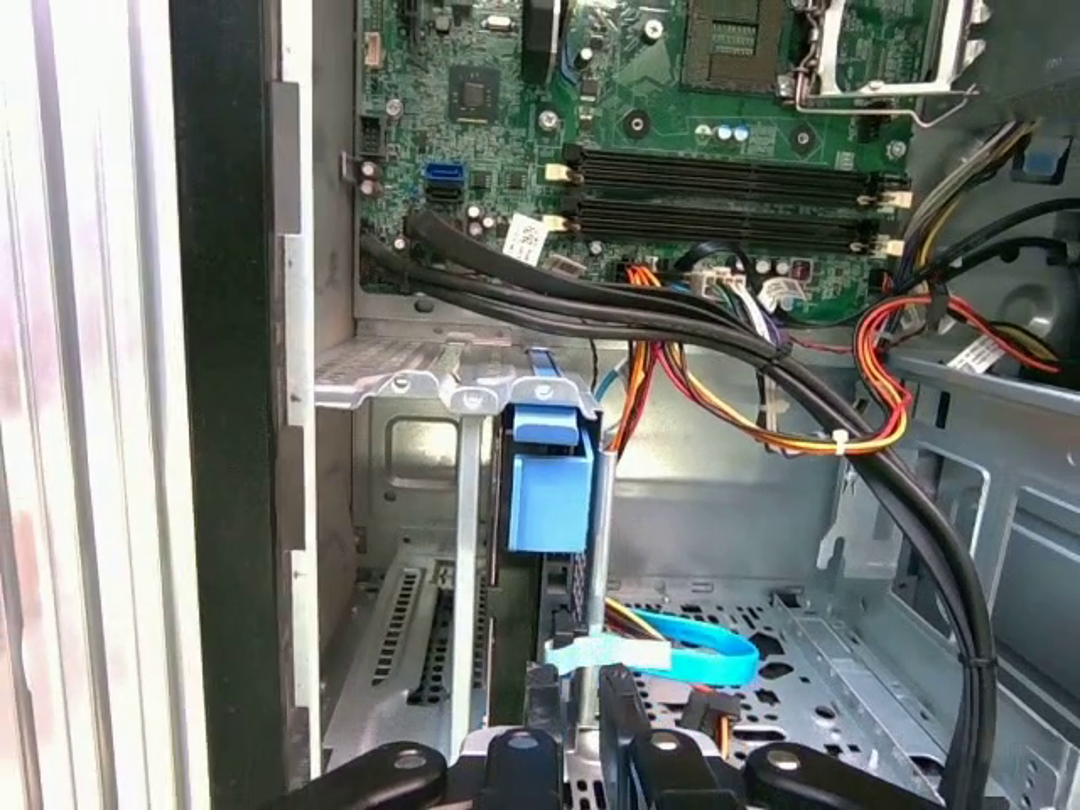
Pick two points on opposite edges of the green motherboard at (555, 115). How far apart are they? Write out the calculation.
Real span ~ 22.9 cm
Edge pixels: (358, 79), (882, 176)
Span in the image = sqrt((882 - 358)**2 + (176 - 79)**2) = 533 px
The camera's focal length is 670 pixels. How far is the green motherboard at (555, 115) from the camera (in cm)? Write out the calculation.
Distance = focal length * real span / span in the image = 670 * 22.9 / 533 = 28.8 cm
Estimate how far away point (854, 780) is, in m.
0.10
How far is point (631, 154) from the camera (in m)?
0.29
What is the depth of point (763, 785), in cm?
10.2
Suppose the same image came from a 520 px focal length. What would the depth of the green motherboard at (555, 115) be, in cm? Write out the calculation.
Distance = focal length * real span / span in the image = 520 * 22.9 / 533 = 22.3 cm
